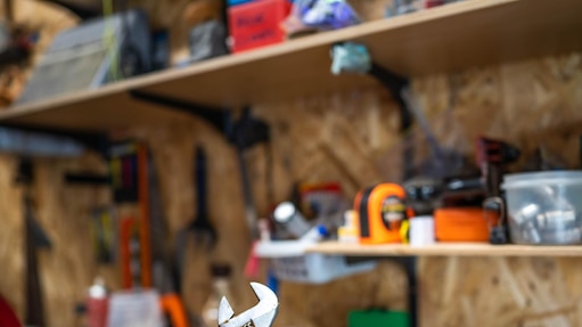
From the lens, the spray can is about 1.5 m away.
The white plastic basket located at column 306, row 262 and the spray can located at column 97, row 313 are 0.6 m apart.
